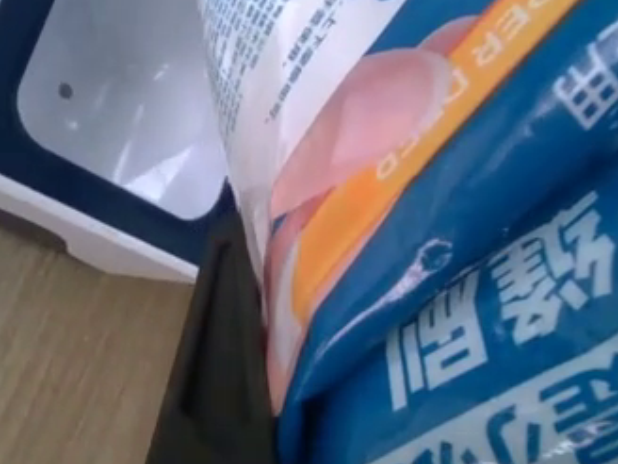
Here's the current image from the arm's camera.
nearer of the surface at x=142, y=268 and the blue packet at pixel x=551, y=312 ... blue packet at pixel x=551, y=312
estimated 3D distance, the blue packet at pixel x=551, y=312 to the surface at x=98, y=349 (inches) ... 7.4
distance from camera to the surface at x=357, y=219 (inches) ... 2.8
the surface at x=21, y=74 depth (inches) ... 5.1
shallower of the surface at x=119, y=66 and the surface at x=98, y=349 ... surface at x=119, y=66
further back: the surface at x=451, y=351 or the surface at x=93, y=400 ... surface at x=93, y=400
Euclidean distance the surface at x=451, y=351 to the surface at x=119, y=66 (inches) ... 4.5
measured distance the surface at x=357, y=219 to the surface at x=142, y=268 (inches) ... 5.1
